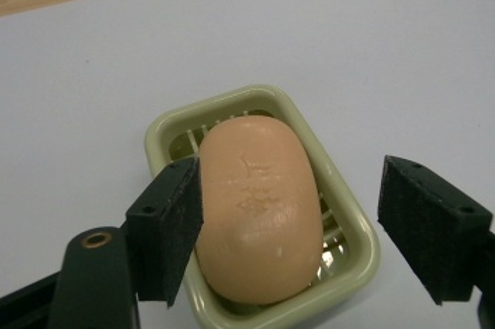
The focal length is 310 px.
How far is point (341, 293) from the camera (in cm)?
12.4
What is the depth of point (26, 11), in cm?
26.8
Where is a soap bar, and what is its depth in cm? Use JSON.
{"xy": [259, 242], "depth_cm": 12.1}
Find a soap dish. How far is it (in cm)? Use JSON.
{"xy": [176, 131], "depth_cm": 17.0}
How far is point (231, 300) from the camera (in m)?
0.125
